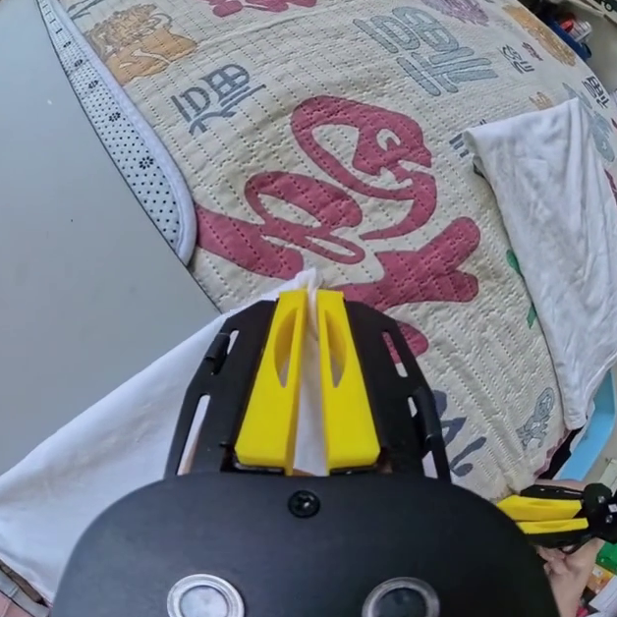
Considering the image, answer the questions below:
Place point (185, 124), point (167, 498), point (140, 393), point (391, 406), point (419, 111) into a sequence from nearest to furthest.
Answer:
point (167, 498) < point (391, 406) < point (140, 393) < point (185, 124) < point (419, 111)

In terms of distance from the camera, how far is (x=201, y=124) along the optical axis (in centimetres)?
17.9

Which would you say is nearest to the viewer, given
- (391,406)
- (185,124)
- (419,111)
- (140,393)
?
(391,406)

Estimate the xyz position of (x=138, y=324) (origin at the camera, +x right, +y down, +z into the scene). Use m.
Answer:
(-0.110, 0.012, 0.159)

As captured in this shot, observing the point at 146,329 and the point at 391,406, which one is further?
the point at 146,329

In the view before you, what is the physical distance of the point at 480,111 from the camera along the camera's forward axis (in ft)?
0.70

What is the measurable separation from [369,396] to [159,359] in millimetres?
136

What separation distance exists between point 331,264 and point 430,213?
96 mm

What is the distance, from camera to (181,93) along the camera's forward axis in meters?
0.18

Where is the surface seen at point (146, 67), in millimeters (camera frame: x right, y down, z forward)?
(-157, -226, 170)

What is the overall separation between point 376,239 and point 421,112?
0.469ft

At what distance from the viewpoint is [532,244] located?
209 mm

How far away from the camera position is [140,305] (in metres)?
0.16

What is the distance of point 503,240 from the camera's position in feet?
0.70

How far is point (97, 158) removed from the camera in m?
0.15

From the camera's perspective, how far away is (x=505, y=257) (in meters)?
0.21

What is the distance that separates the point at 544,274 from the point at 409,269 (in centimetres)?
16.0

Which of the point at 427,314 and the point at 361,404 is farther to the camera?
the point at 427,314

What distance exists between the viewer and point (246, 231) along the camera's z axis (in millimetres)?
181

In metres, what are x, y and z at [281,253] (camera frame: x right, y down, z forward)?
(-0.019, -0.038, 0.188)

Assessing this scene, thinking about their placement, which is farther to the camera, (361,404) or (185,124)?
(185,124)

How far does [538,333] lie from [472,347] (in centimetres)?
9.4

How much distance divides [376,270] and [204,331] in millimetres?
127
